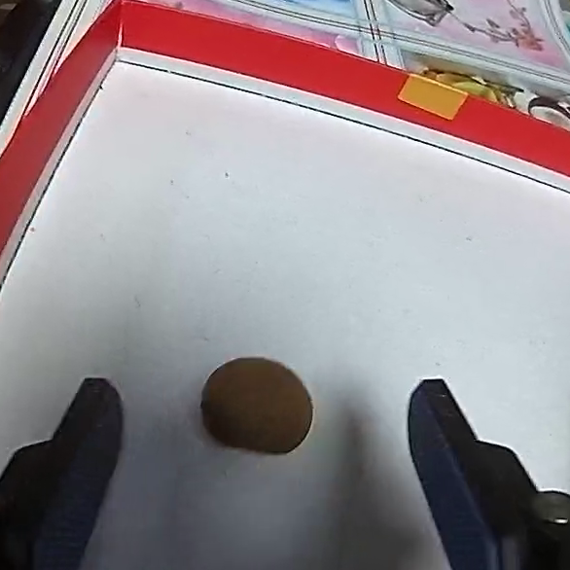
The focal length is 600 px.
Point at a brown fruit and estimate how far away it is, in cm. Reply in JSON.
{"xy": [258, 406], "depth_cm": 14.0}
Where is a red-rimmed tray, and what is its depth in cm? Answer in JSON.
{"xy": [371, 74], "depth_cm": 20.5}
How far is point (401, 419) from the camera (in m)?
0.148
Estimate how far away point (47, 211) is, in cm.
16.5
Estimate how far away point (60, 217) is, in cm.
16.5
